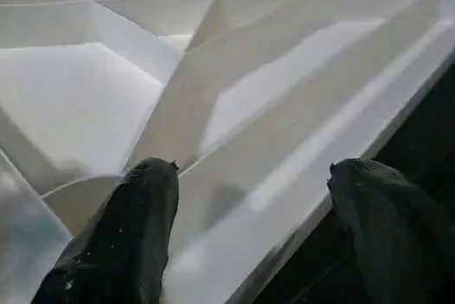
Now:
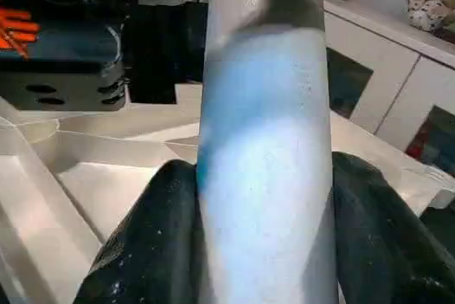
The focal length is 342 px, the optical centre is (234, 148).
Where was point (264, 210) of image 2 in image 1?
out of view
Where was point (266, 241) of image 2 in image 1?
out of view
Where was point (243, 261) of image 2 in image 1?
out of view
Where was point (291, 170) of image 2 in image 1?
out of view
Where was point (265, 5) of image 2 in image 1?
out of view
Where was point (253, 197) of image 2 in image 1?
out of view
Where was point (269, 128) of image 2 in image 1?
out of view
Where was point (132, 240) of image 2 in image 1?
on the gripper
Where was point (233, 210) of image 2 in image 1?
out of view
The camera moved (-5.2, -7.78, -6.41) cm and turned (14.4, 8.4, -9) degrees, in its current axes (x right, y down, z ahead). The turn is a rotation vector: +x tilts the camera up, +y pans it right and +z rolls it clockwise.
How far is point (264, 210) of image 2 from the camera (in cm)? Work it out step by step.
In image 1: out of view, so can't triangulate
Estimated depth ≈ 8.4 cm
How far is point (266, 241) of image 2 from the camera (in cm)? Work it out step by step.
In image 1: out of view, so can't triangulate
Estimated depth ≈ 8.2 cm
